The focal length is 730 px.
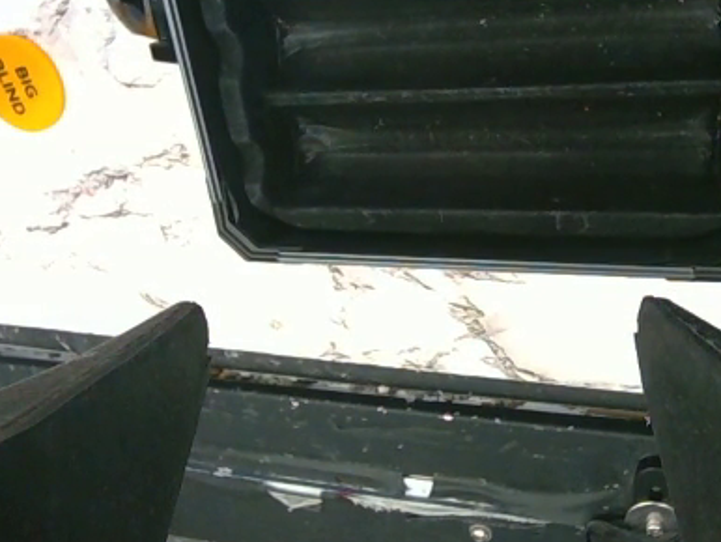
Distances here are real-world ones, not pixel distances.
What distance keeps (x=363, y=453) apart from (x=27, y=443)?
0.34 metres

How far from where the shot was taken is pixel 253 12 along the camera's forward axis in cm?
28.6

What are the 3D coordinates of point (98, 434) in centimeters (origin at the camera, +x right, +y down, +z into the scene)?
(-3.6, 2.3, 10.9)

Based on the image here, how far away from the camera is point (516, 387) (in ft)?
1.18

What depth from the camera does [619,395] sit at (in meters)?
0.34

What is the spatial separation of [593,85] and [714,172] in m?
0.06

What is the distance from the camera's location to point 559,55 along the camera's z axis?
10.32 inches

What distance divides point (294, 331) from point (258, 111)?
0.14 m

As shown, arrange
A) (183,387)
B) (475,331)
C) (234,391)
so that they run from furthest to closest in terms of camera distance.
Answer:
(234,391) > (475,331) > (183,387)

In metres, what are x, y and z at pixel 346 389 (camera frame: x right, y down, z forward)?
(-0.006, 0.063, 0.403)

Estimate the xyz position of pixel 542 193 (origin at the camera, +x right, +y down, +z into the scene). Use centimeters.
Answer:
(7.1, -3.0, 27.9)

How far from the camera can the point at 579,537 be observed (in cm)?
38.4

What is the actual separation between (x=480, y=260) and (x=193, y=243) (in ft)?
0.57

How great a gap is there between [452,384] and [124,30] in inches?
9.07

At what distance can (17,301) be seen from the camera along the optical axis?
18.18 inches

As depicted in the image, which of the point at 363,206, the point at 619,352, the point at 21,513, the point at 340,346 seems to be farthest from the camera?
the point at 340,346

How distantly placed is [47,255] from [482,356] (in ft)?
0.82

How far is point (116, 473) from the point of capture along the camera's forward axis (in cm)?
11.4

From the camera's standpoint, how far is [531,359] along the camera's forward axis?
13.66 inches

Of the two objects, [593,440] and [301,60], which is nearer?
[301,60]

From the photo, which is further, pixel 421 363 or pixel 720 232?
pixel 421 363

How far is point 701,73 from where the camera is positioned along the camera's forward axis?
23.7cm

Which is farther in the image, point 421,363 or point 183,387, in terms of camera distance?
point 421,363
